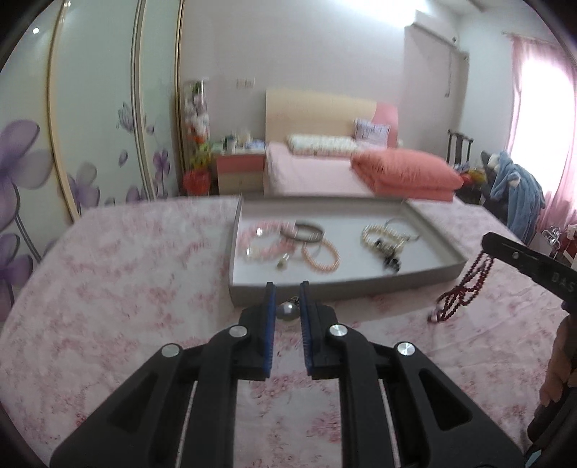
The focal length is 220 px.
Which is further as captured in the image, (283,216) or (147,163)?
(147,163)

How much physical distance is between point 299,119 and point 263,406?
7.388ft

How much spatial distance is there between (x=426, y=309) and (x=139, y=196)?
1.606m

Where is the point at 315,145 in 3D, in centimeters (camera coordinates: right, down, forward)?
(23.8, -77.8, 180.5)

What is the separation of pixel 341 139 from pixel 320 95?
1.674 feet

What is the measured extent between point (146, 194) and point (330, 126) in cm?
181.5

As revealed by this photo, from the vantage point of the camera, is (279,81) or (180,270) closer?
(180,270)

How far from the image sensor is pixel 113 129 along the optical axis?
840 mm

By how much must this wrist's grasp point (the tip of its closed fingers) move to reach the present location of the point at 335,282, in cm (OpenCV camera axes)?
(4.8, 1.3, 8.5)

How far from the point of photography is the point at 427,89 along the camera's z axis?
6.240 ft

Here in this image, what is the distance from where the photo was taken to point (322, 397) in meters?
0.147

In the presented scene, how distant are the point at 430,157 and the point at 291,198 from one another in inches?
54.79

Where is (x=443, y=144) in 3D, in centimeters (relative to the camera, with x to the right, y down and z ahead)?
(216.8, -126.1, 233.8)

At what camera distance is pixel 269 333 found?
0.078 m

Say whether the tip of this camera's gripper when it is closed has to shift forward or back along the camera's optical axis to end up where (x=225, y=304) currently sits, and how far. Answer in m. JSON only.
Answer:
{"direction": "forward", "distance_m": 0.095}

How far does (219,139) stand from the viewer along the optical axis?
2.036m

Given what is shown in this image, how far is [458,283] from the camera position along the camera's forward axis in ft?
0.836

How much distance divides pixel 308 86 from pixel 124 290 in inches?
90.34

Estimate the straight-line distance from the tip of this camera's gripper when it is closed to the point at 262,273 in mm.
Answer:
141

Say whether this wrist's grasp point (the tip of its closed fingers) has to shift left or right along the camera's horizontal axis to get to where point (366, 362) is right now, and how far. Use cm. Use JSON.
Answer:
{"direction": "right", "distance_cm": 2.5}

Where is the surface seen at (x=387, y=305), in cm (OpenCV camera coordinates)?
(11.5, 8.2, 23.0)

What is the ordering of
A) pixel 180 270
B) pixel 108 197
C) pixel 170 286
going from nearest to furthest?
pixel 170 286 → pixel 180 270 → pixel 108 197

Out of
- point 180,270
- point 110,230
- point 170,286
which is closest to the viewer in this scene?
point 170,286

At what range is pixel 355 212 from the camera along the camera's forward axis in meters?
0.402

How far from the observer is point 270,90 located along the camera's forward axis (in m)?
1.803

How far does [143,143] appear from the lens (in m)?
1.171
